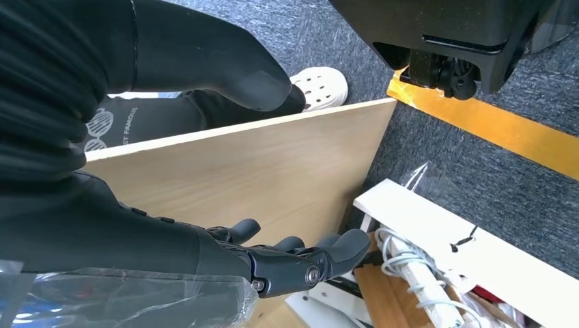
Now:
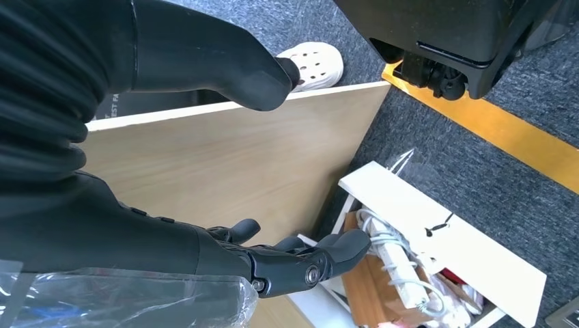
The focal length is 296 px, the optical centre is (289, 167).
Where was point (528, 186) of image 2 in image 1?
[554, 191]
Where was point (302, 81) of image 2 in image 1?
[308, 105]
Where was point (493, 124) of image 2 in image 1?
[508, 130]
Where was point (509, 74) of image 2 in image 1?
[517, 79]
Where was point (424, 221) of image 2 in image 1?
[447, 235]
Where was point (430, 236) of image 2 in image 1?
[456, 251]
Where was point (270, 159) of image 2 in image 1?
[281, 181]
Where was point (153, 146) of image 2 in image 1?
[163, 172]
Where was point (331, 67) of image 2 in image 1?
[336, 90]
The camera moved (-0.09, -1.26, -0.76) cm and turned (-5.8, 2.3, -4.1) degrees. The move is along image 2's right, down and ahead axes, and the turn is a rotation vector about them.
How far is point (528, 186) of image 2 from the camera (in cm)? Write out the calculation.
Same point in image 1: (554, 191)
Lens distortion: small
Corrected for the turn = (554, 191) rotated by (5.8, -2.3, 4.1) degrees = (531, 178)
Shift in y = 178 - 186 = -8 px, too small to triangulate
Depth ≈ 50.7 cm
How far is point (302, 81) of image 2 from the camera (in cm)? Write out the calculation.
Same point in image 1: (308, 105)
Lens distortion: small
Corrected for the turn = (308, 105) rotated by (5.8, -2.3, 4.1) degrees = (302, 74)
Shift in y = 74 - 81 = -7 px, too small to triangulate
Depth ≈ 65.2 cm
